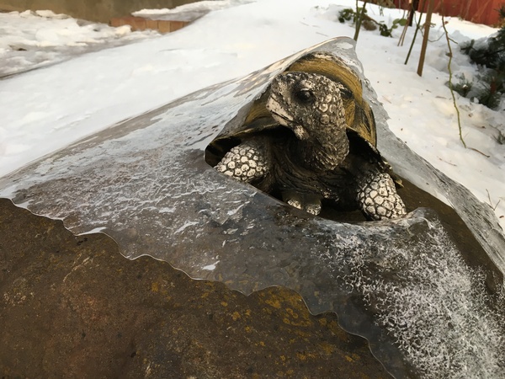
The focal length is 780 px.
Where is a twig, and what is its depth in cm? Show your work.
Pixel: (450, 82)
Endpoints: (442, 16), (465, 147)
Size in pixels = √((465 - 442)² + (147 - 16)²) = 133 px
Real size ≈ 45.0 cm
Distance from the camera = focal length × real size / size in pixels = 780 × 45.0 / 133 = 263.9 cm
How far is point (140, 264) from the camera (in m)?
1.345
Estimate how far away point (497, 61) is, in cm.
306.5
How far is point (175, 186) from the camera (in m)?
1.440
